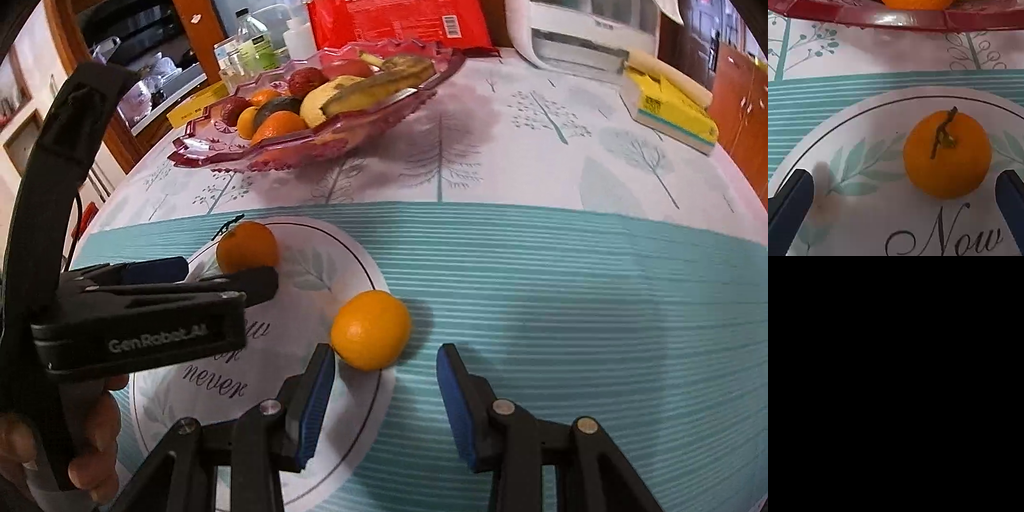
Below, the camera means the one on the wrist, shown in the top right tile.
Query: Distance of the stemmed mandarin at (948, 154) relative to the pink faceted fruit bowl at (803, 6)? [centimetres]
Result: around 7.9 cm
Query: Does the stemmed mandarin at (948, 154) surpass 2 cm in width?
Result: yes
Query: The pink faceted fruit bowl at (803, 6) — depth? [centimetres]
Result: around 8.3 cm
